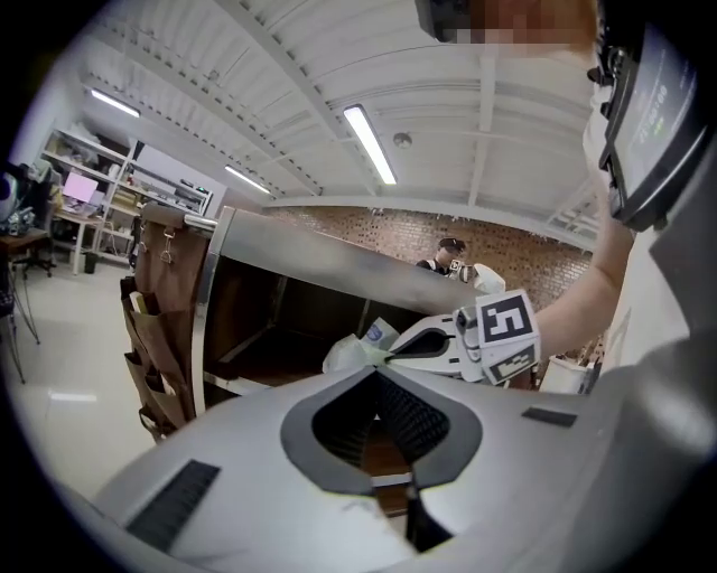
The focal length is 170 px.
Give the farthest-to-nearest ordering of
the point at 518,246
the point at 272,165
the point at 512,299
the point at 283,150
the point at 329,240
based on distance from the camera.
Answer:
the point at 272,165, the point at 283,150, the point at 518,246, the point at 329,240, the point at 512,299

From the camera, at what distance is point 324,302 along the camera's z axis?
0.658m

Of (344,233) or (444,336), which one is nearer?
(444,336)

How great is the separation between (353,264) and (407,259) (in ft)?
7.420

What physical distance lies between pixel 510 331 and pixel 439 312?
0.162 m

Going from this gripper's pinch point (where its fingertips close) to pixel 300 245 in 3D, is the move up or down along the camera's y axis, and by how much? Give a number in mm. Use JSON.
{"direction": "up", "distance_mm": 112}

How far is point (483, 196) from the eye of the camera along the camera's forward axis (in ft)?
6.617

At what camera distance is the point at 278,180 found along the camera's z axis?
3.233 metres

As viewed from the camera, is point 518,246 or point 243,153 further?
point 243,153

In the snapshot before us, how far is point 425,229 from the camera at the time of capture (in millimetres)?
2361

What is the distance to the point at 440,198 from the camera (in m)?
2.353

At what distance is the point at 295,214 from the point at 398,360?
3.944 metres

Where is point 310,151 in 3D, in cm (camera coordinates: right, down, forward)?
(-84.7, -208.1, 217.4)

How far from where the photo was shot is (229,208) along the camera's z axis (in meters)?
0.211

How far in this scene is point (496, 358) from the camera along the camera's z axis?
0.125 metres

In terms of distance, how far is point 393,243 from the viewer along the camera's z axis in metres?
2.516

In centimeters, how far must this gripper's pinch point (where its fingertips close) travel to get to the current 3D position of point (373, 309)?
58.0

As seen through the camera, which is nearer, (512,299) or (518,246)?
(512,299)

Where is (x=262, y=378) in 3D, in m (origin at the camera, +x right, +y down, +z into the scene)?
(-0.210, 0.194, 0.290)

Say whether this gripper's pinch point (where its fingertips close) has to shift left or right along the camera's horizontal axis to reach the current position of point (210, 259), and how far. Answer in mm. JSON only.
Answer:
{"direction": "left", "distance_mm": 252}

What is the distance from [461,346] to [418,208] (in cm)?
268.0

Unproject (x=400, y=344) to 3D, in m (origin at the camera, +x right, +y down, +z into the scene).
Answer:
(0.050, 0.085, 0.229)

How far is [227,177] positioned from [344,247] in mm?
4670

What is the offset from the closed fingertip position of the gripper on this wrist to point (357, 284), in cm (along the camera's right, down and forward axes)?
(-1.9, -5.3, 15.3)

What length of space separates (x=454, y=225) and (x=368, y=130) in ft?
5.508

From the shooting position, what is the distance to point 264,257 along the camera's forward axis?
23.1 centimetres

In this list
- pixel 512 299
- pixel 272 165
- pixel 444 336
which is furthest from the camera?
pixel 272 165
